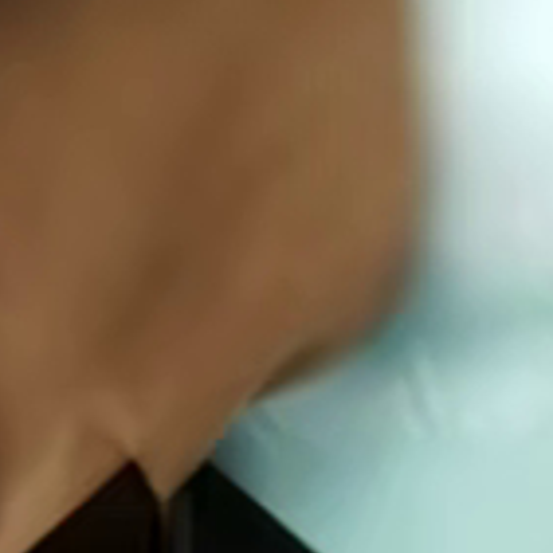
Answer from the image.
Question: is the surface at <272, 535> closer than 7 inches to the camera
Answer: Yes

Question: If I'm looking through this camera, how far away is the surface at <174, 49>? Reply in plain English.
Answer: Depth: 6.8 inches.

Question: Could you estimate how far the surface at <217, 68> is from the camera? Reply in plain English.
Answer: It's about 6.8 inches away.

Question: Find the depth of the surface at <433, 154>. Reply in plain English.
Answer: 6.8 inches.

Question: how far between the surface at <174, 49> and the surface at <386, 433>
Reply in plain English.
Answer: Estimated: 3.7 inches.

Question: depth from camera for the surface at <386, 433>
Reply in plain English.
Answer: About 7.9 inches from the camera.

